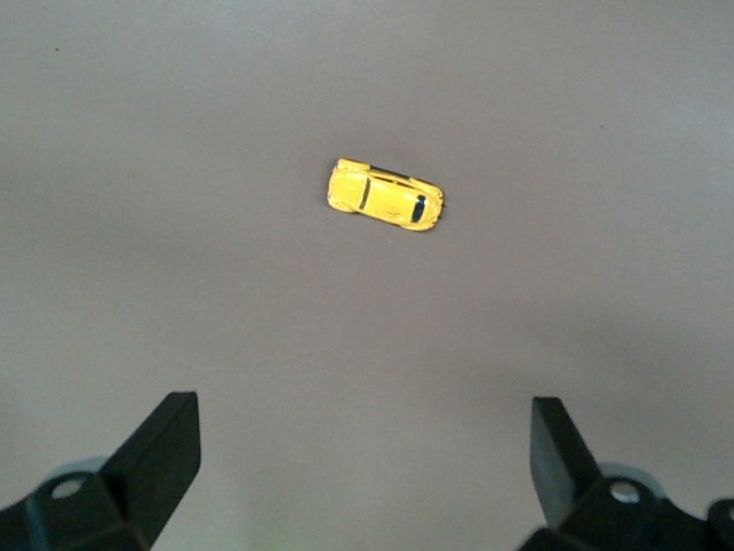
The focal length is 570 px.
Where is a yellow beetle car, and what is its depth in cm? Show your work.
Position in the image: (366, 189)
Opposite edges: (329, 180), (440, 211)
Span in the image = √((440 − 329)² + (211 − 180)²) = 115 px
Physical span ≈ 10.7 cm
Depth = focal length × physical span ÷ span in the image = 570 × 10.7 ÷ 115 = 53.0 cm
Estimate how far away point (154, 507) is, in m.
0.12
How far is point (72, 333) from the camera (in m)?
0.58
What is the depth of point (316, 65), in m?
0.53
